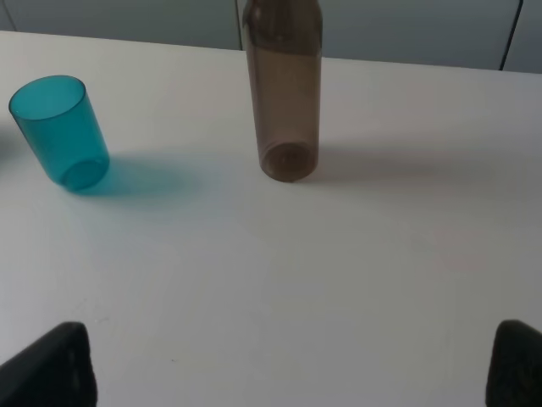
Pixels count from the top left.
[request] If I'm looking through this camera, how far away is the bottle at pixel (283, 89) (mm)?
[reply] 429
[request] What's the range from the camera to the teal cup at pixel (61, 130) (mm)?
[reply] 462
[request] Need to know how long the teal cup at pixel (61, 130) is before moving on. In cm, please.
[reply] 11.2
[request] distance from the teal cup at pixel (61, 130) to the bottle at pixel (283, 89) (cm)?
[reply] 20.1
